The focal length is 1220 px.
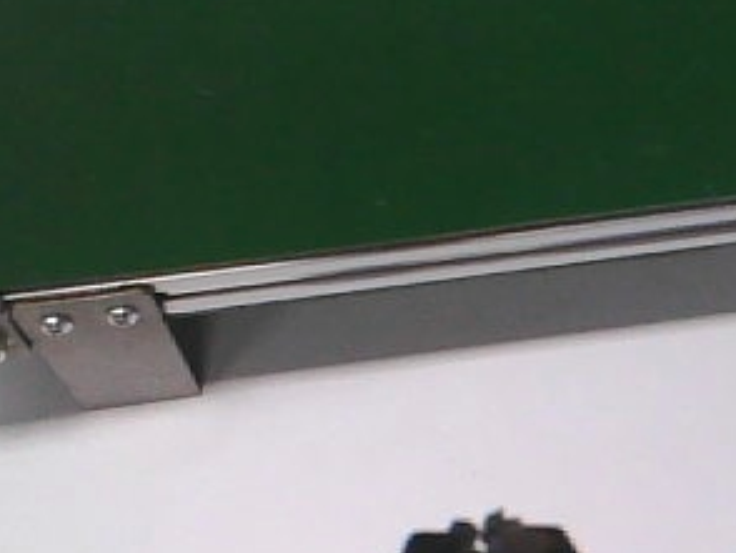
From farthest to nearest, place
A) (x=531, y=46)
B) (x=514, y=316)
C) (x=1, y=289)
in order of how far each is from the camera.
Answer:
(x=514, y=316)
(x=531, y=46)
(x=1, y=289)

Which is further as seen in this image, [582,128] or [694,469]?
[694,469]

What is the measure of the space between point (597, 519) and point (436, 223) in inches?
3.94

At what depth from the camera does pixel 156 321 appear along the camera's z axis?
31.5cm

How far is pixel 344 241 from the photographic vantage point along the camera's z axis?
0.993 ft

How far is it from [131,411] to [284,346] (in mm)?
47

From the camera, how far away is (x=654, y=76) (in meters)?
0.32

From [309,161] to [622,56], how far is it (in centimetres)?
8.7

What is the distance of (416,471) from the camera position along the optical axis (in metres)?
0.35

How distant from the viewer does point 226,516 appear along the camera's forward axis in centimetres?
34.5

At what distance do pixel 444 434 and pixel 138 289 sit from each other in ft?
0.33

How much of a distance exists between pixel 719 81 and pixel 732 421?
0.326ft

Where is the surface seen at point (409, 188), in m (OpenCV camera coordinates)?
(0.010, -0.022, 0.308)

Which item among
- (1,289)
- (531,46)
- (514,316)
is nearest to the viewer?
(1,289)

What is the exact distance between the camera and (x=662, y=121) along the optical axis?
0.31 metres

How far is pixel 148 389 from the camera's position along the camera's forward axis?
13.84 inches

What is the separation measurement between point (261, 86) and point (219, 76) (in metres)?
0.01

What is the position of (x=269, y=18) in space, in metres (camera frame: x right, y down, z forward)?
(-0.026, -0.068, 0.334)

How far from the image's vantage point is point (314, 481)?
0.35 m

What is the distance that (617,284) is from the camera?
0.37 metres

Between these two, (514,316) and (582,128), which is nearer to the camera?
(582,128)

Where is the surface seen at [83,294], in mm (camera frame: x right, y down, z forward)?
(-68, 4, 302)
